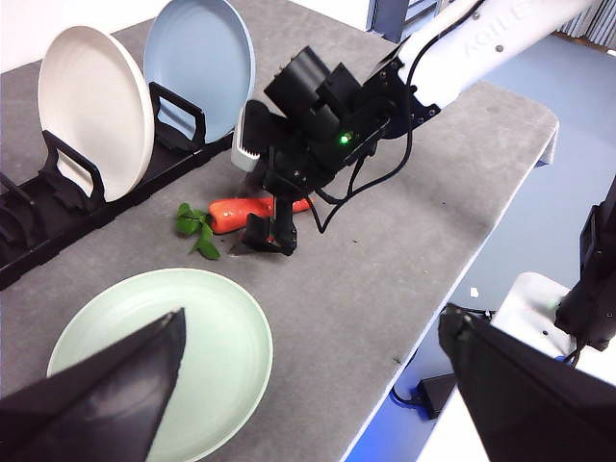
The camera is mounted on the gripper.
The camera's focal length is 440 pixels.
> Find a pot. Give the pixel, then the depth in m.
This image doesn't seem to have a pot in it.
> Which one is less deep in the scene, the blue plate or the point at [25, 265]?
When the blue plate and the point at [25, 265] are compared by distance to the camera, the closer is the point at [25, 265].
